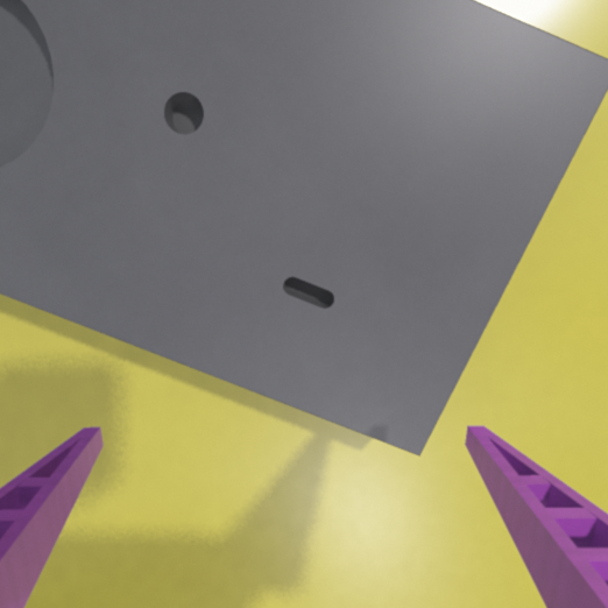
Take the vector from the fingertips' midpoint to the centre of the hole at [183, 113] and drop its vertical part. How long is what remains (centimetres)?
7.5 centimeters.

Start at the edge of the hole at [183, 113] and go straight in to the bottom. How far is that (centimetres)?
0.9 centimeters.

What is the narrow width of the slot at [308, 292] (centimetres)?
0.5 centimeters.

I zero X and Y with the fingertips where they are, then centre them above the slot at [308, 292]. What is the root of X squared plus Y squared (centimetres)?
2.5 centimeters.

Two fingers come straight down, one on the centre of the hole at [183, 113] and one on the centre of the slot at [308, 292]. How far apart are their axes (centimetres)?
5.6 centimeters.

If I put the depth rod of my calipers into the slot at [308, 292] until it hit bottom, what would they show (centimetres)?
0.8 centimeters.

